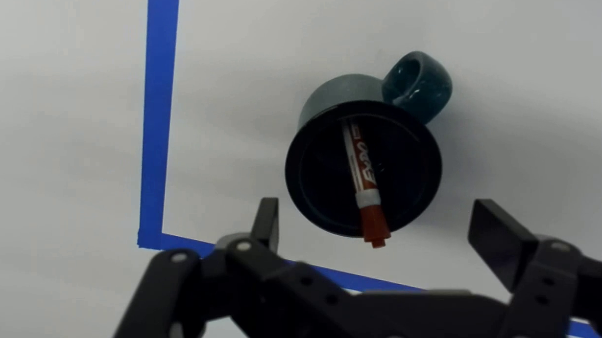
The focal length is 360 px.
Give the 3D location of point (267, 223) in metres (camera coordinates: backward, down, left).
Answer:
(-0.132, 0.020, 0.012)

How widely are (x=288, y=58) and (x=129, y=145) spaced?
17.0cm

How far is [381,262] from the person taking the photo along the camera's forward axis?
38.7cm

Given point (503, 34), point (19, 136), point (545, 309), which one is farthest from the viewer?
point (19, 136)

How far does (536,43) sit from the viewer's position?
0.918ft

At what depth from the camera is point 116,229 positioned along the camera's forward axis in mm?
383

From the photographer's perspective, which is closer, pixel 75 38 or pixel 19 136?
pixel 75 38

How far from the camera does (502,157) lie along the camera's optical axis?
12.79 inches

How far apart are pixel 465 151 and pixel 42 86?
0.377 meters

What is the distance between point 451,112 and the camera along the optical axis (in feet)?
1.011

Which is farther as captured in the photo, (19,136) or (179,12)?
(19,136)

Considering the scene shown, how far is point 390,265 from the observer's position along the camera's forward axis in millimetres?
388

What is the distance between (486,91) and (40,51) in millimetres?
372

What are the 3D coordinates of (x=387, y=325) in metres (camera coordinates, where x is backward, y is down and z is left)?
(-0.074, 0.032, -0.018)

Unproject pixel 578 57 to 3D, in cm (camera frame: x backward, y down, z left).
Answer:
(-28.3, -8.8, -21.9)

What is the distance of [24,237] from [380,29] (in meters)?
0.423

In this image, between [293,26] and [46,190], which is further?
[46,190]

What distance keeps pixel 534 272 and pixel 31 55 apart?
0.376m

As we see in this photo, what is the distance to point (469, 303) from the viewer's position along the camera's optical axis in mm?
92

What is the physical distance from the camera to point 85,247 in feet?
1.302

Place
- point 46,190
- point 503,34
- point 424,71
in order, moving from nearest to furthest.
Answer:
point 424,71, point 503,34, point 46,190

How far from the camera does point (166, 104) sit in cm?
31.8

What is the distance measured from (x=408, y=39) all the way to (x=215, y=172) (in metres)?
0.207
